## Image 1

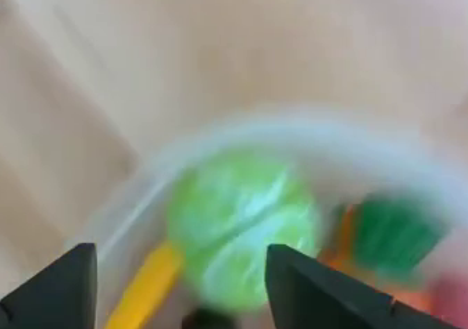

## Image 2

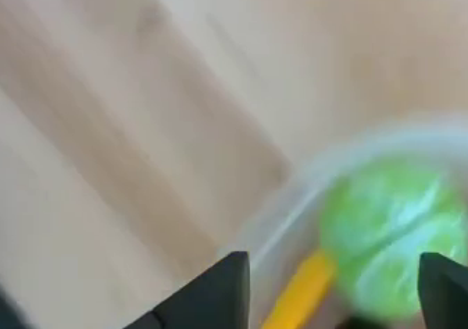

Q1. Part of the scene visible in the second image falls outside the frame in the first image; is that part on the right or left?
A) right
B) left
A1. B

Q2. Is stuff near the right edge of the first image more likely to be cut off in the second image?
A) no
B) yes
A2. B

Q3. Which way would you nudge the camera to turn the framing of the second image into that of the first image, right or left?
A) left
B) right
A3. B

